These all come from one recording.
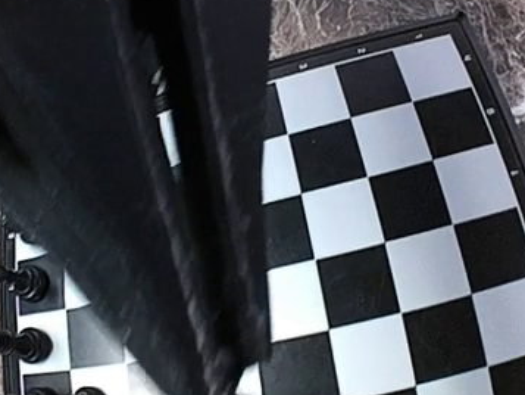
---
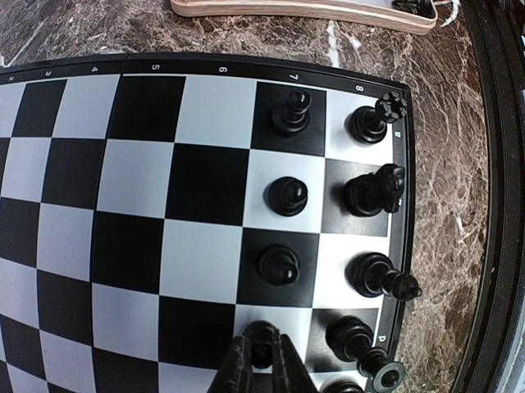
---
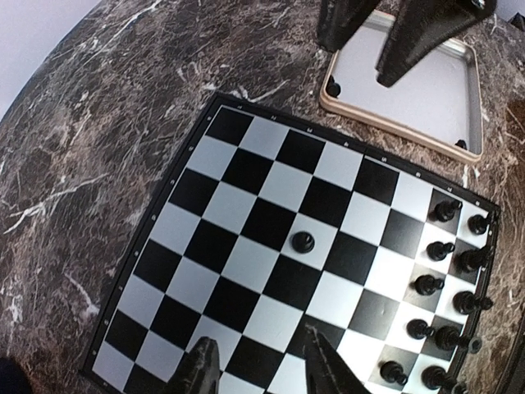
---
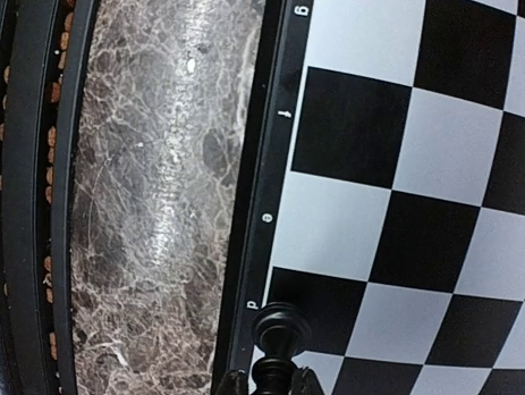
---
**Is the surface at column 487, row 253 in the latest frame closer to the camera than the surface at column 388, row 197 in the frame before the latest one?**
Yes.

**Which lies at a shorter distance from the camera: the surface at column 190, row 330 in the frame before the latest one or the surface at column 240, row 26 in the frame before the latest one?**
surface at column 190, row 330 in the frame before the latest one

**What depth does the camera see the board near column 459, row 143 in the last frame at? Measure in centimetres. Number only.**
10.7

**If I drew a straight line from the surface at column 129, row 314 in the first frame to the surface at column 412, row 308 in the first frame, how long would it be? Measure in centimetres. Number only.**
16.3

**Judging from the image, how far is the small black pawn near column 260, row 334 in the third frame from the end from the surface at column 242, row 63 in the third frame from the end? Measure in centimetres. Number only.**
11.4

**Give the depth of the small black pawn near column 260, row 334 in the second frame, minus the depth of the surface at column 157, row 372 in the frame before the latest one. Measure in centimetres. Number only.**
-7.5

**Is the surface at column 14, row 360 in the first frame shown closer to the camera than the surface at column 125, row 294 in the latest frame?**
No.

